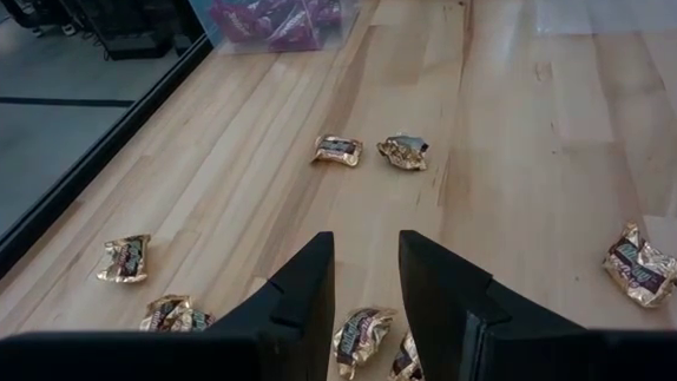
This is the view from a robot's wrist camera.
1. Once the image is turned upside down by a half-turn rotation, is the gold foil candy near (x=643, y=269) on the right or left of the gold-wrapped candy near (x=126, y=249)?
left
2. Is it untrue that the gold foil candy near (x=643, y=269) is not left of the gold-wrapped candy near (x=126, y=249)?
no
